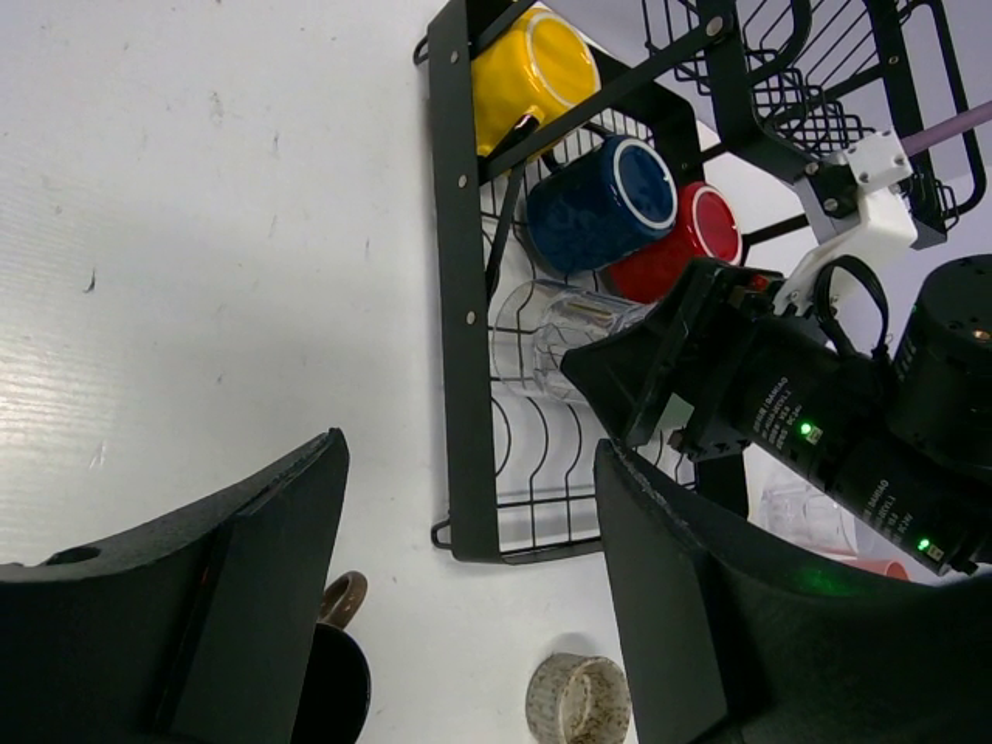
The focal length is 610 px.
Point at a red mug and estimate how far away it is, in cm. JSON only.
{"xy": [645, 275], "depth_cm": 51.6}
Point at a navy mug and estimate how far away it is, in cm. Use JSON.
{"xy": [608, 205], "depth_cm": 43.0}
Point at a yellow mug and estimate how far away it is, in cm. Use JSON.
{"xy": [538, 70], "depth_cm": 39.3}
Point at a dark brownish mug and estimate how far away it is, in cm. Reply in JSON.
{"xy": [335, 696], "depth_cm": 28.4}
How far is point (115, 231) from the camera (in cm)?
32.4
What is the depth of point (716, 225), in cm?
49.6
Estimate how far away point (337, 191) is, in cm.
41.1
